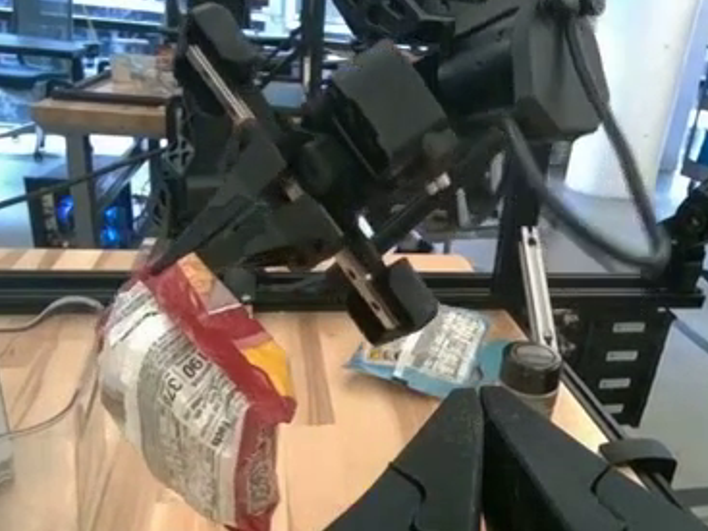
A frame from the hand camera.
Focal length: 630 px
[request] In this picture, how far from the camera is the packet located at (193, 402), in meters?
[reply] The camera is 0.258 meters from the packet located at (193, 402).
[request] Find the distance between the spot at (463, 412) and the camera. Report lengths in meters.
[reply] That's 0.091 meters.
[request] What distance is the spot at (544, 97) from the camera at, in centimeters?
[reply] About 29.1 centimeters.
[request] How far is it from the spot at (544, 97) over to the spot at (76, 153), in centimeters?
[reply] Estimated: 183.2 centimeters.
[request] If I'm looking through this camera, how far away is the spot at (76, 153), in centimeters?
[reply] It's roughly 188.7 centimeters from the lens.
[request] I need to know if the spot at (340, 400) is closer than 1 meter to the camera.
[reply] yes
